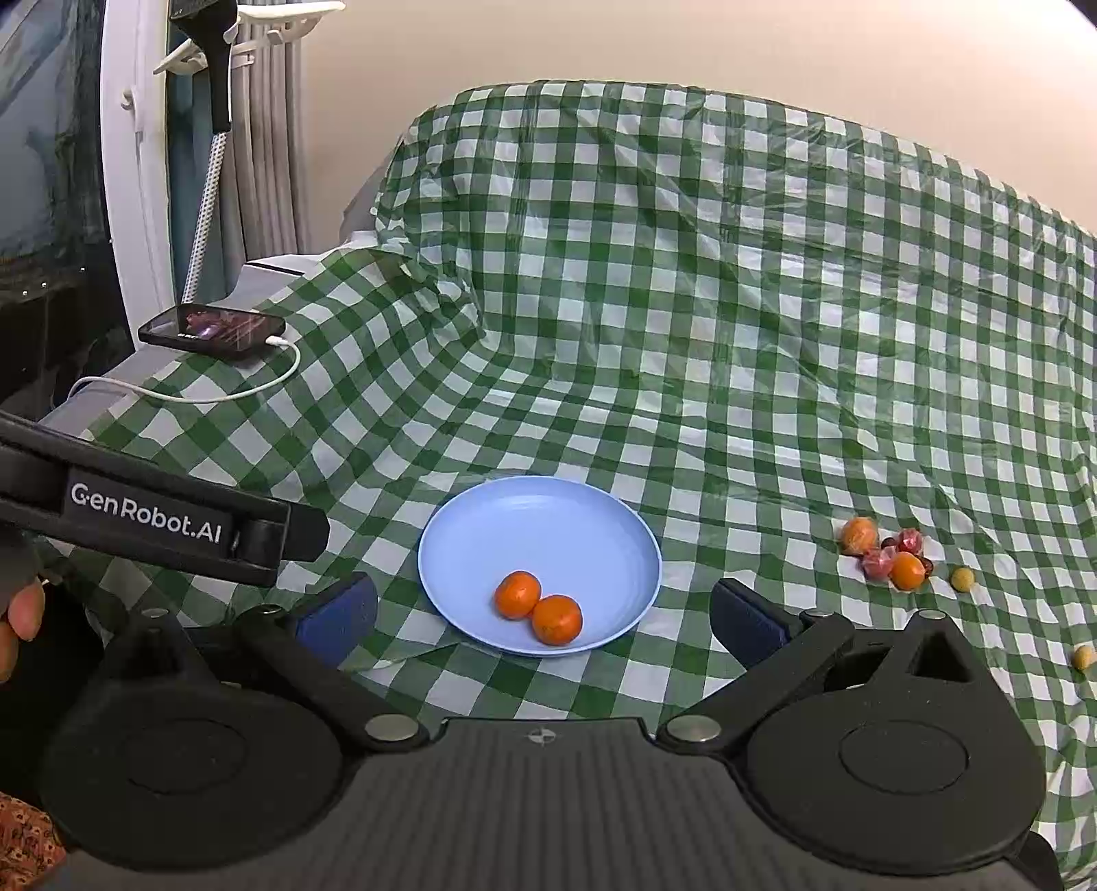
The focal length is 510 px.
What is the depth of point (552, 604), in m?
0.369
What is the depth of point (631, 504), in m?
0.514
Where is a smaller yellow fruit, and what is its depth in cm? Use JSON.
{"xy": [961, 580], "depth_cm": 40.0}
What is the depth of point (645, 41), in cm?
63.0
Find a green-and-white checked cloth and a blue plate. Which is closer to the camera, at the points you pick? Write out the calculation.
Green-and-white checked cloth: pixel (767, 323), depth ~ 63.2 cm
Blue plate: pixel (588, 549), depth ~ 44.9 cm
Comparison: 44.9 < 63.2
Answer: blue plate
